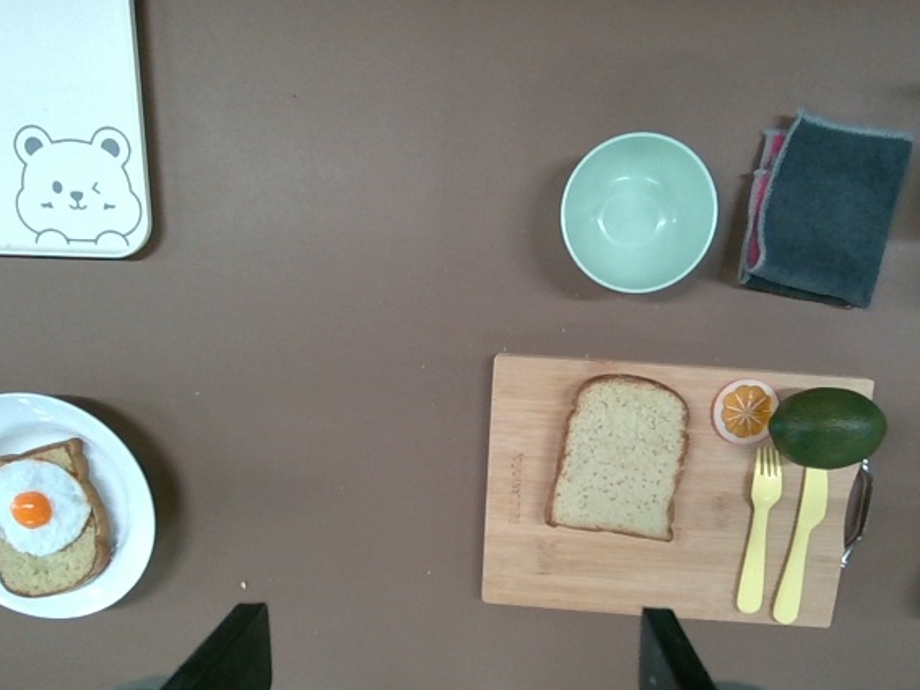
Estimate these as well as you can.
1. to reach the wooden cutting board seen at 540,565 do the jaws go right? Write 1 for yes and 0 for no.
1
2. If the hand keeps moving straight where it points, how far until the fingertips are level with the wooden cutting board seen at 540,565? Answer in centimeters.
Approx. 41.5 cm.
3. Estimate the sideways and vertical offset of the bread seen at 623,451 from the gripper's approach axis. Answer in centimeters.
Right 12.2 cm, then down 3.9 cm.
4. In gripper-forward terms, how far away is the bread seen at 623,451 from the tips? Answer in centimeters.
Approx. 39.8 cm.
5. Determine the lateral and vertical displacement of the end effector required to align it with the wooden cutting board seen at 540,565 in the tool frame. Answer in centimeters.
Right 5.0 cm, then down 15.2 cm.
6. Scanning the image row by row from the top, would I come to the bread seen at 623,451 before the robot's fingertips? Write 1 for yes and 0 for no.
1.
